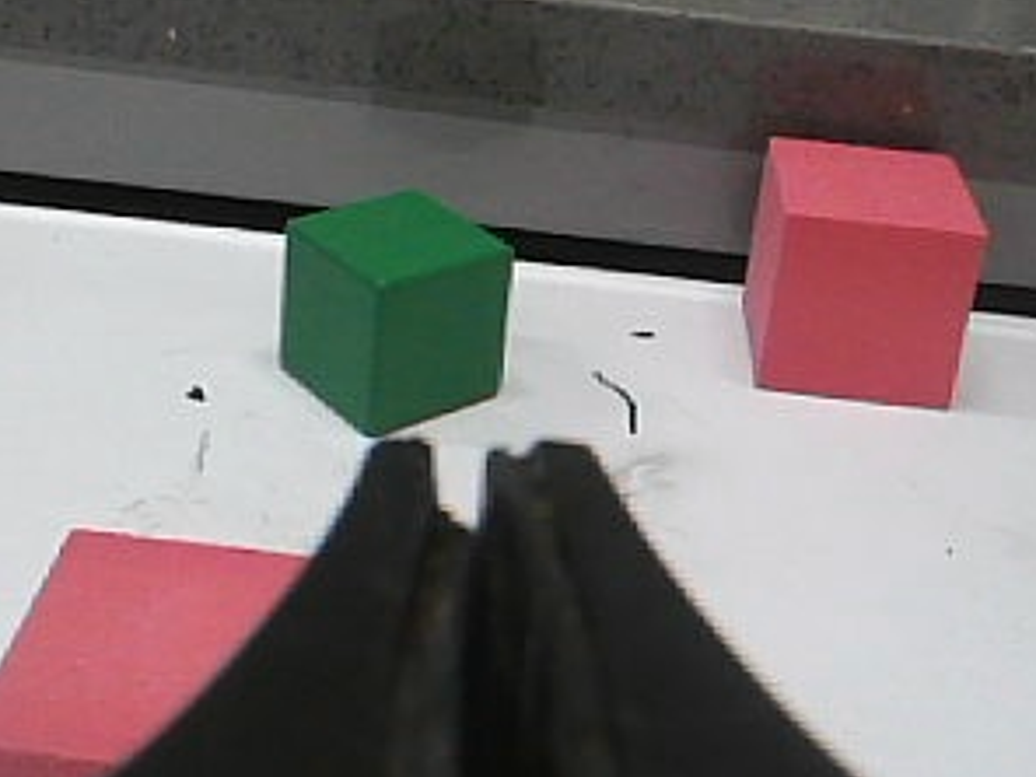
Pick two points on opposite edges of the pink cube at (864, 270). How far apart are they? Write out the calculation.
True size ≈ 8.1 cm
Edges: (850, 398), (879, 147)
Size in pixels = √((879 − 850)² + (398 − 147)²) = 253 px
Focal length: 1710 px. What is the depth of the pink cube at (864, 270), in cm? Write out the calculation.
Depth = focal length × true size ÷ size in pixels = 1710 × 8.1 ÷ 253 = 54.7 cm
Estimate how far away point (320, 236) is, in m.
0.484
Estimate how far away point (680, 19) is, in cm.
55.5
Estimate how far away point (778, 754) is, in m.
0.080
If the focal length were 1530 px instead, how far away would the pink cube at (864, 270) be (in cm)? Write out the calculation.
Depth = focal length × true size ÷ size in pixels = 1530 × 8.1 ÷ 253 = 49.0 cm
